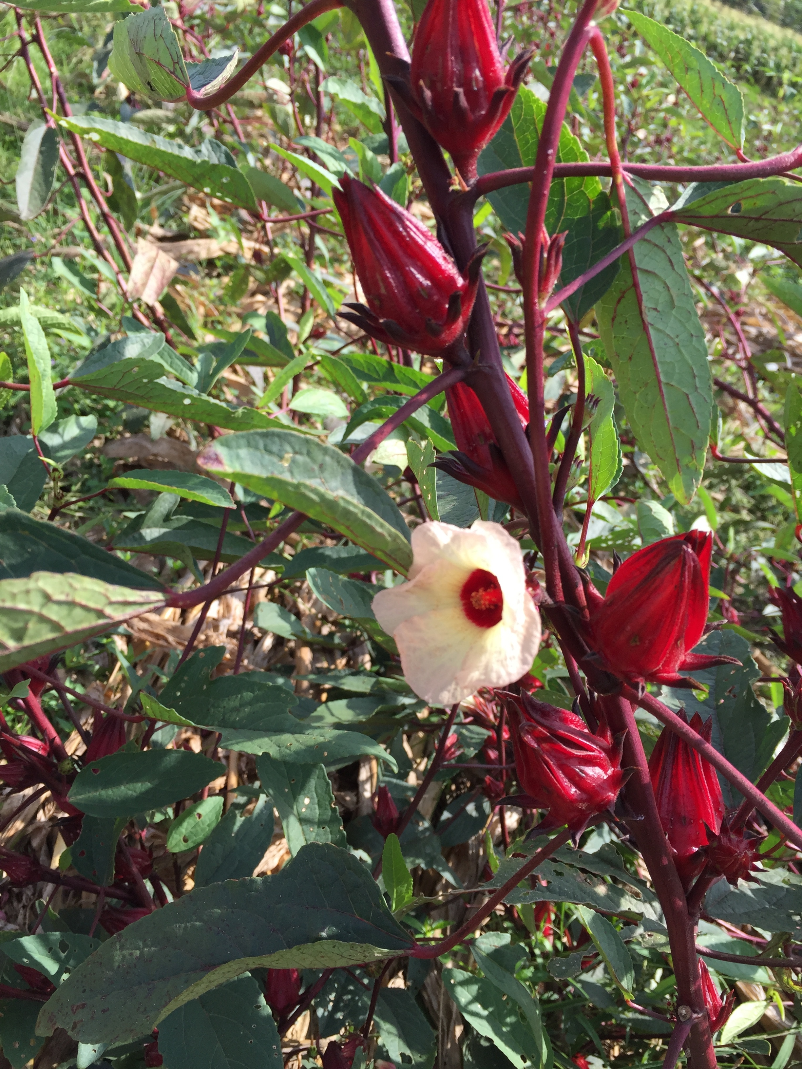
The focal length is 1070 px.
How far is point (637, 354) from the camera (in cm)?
31.9
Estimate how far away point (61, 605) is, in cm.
21.8
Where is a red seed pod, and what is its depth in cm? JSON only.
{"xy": [402, 275], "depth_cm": 25.5}
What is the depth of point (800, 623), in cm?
36.5
